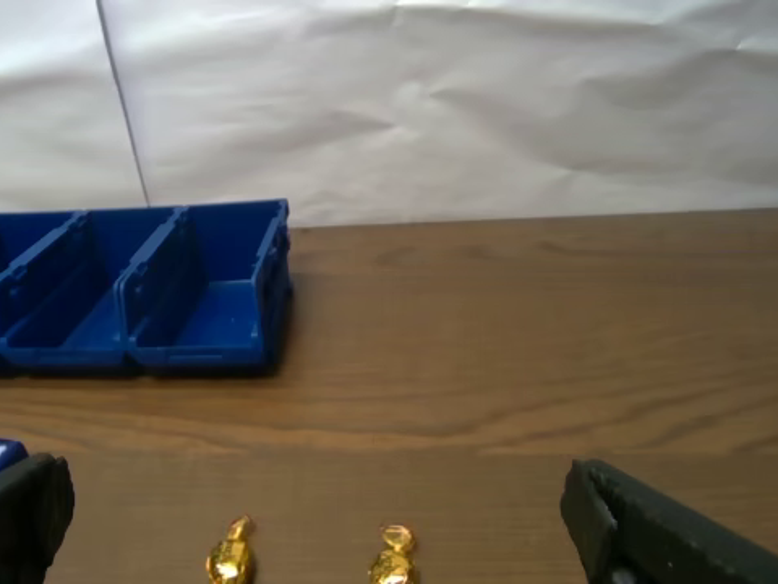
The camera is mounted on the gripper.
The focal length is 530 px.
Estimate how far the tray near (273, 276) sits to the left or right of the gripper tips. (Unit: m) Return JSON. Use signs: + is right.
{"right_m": -0.043}
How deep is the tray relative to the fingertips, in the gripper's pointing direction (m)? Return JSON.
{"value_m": 0.289}
